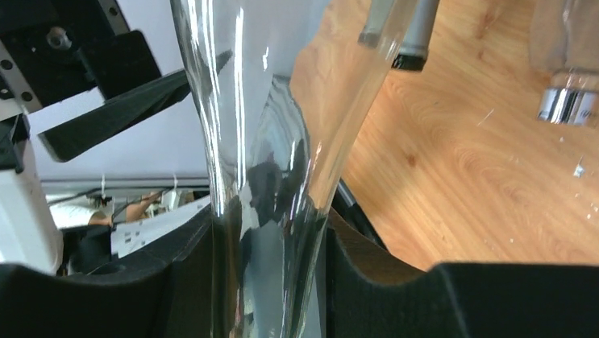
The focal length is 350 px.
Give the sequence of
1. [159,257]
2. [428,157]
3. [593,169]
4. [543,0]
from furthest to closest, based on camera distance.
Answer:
[428,157] → [593,169] → [543,0] → [159,257]

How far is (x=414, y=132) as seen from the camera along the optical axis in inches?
17.19

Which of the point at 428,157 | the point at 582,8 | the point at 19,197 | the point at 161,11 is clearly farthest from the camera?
the point at 161,11

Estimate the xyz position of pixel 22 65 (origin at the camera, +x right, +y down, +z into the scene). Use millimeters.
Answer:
(-169, -63, 200)

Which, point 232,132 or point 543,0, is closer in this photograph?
point 232,132

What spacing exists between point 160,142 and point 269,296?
722mm

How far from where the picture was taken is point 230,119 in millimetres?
92

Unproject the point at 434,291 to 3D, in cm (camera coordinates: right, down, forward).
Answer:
(1.3, 1.2, 3.6)

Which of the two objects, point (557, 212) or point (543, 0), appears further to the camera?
point (557, 212)

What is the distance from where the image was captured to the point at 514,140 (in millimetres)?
336

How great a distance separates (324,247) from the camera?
100 mm

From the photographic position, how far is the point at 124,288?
0.048 metres

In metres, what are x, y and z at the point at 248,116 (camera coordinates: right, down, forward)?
(-0.013, -0.014, 0.091)

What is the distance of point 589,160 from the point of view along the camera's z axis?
0.287 metres

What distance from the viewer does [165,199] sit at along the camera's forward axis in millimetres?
802

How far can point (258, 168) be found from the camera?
96 mm

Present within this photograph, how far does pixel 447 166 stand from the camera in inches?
15.70

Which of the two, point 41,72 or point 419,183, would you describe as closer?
point 41,72

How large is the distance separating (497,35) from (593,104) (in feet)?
0.503

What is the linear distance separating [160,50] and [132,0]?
0.095 metres

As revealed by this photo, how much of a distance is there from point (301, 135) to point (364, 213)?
0.443 m
